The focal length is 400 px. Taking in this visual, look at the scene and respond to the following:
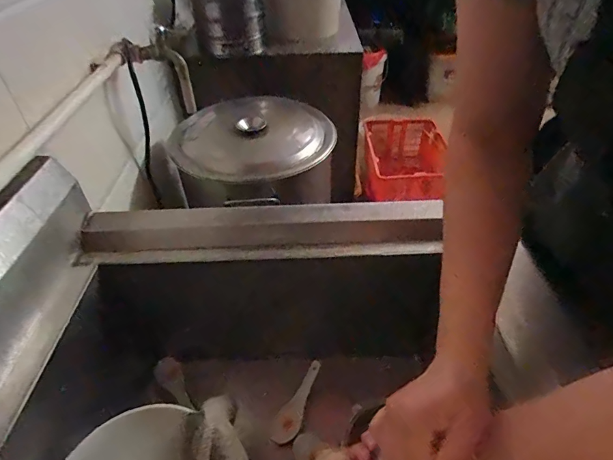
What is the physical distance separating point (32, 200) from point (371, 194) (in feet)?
3.379

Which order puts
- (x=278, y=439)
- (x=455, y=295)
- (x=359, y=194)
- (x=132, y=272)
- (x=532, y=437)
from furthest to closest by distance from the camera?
1. (x=359, y=194)
2. (x=278, y=439)
3. (x=132, y=272)
4. (x=455, y=295)
5. (x=532, y=437)

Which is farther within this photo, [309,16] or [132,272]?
[309,16]

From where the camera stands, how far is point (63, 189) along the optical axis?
0.490 meters

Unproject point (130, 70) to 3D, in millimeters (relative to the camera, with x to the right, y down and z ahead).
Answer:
(-313, -283, 705)

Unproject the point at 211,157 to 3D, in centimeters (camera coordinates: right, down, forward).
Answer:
(-20.3, -15.5, 84.5)

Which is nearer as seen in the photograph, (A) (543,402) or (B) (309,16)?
(A) (543,402)

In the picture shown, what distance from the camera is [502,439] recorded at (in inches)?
12.58

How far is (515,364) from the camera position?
33.6cm

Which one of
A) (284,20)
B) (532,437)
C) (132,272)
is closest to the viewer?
(532,437)

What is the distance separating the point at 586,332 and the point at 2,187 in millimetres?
567

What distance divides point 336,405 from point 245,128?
0.555 meters

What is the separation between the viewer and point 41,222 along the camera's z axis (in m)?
0.456

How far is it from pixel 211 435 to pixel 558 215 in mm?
397

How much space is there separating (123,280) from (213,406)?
189mm

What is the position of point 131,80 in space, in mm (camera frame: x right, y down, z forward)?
(-315, -270, 715)

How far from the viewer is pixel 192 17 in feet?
3.303

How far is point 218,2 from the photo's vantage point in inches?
34.95

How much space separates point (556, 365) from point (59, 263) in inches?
20.71

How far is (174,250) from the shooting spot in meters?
0.526

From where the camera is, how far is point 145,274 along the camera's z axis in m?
0.500

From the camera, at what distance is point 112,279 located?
1.617 feet

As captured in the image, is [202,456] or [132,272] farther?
[132,272]
